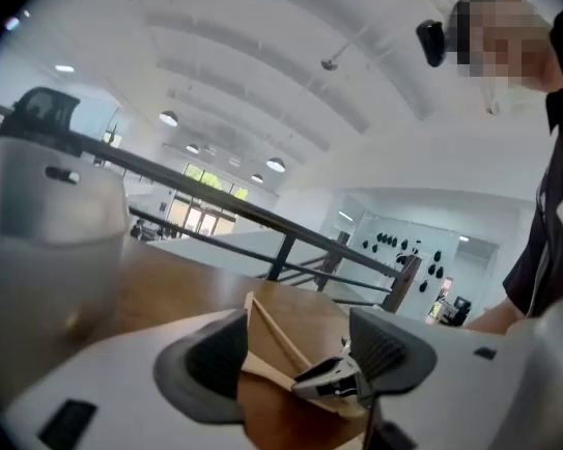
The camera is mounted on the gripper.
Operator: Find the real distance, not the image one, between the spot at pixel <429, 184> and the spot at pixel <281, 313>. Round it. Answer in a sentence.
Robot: As the crow flies, the spot at pixel <429, 184> to the spot at pixel <281, 313> is 8 feet.
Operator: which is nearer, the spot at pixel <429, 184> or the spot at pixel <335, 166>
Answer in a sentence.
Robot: Out of the spot at pixel <429, 184> and the spot at pixel <335, 166>, closest to the camera is the spot at pixel <429, 184>.
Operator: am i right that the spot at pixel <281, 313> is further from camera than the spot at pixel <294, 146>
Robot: no
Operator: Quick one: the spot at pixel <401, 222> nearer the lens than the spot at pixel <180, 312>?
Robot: no
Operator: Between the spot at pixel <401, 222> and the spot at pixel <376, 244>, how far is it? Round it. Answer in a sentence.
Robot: The spot at pixel <401, 222> lies at a distance from the spot at pixel <376, 244> of about 3 feet.
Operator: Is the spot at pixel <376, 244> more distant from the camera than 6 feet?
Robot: yes
